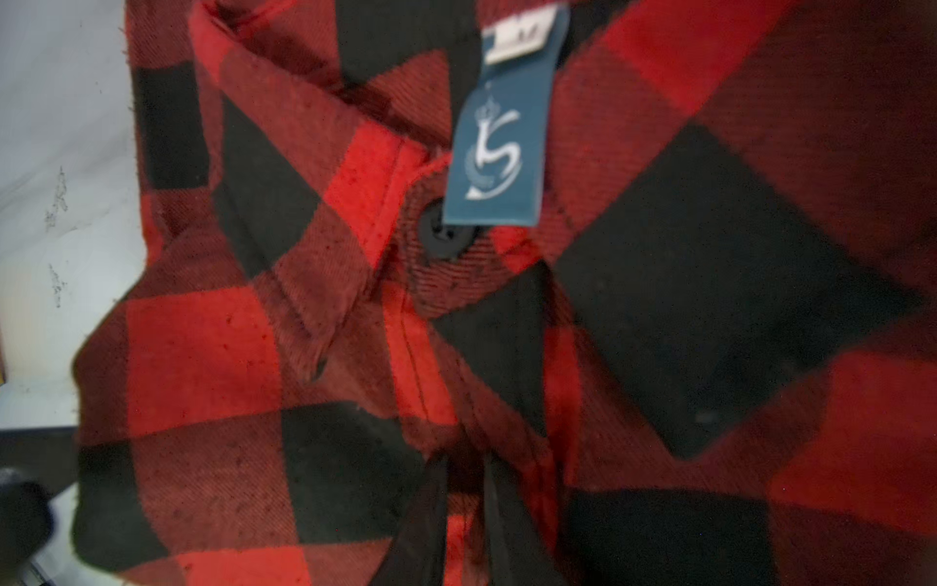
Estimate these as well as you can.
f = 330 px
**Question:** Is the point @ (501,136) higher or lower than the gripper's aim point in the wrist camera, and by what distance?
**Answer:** 83 mm up in the tool frame.

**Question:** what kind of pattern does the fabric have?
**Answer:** it has a checked plaid pattern in red and black.

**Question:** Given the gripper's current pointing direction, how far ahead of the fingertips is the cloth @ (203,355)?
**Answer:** About 21 mm, forward only.

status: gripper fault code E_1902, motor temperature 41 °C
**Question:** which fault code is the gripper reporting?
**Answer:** the gripper is reporting fault code E_1902.

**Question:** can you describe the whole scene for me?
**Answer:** a red and black checked shirt with a pointed collar and a dark button fills most of the view, with a blue tag hanging near the button. the tips of a dark gripper reach in from the bottom, over the front of the shirt. on the left there's a pale surface with grey marks, and something dark and blurry sits in the lower left corner.

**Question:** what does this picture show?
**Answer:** it's a close-up of a collared shirt with a blue tag at the neck and dark gripper fingers at the bottom edge.

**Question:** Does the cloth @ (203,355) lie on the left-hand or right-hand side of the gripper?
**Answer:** Left, I think.

